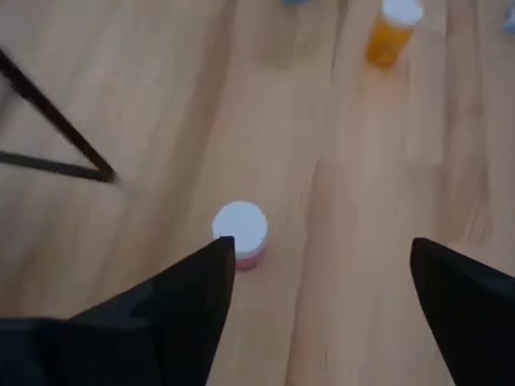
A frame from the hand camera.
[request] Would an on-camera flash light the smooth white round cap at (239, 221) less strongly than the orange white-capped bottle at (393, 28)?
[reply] No.
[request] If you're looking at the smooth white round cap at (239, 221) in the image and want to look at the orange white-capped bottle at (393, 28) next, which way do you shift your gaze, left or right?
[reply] Right.
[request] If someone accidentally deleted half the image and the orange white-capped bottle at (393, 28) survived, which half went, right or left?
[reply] Left.
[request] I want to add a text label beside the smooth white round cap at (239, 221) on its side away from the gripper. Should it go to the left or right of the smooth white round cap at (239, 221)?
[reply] Left.
